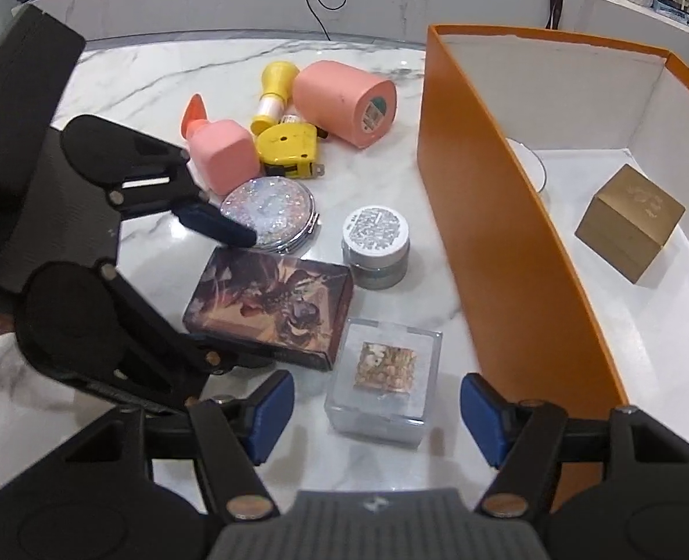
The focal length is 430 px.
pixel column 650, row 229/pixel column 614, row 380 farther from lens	pixel column 650, row 229
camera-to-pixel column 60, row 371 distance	13.4 cm
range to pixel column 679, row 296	24.8 cm
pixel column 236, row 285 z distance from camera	24.8 cm
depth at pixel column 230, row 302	24.2 cm
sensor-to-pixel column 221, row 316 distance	23.7 cm
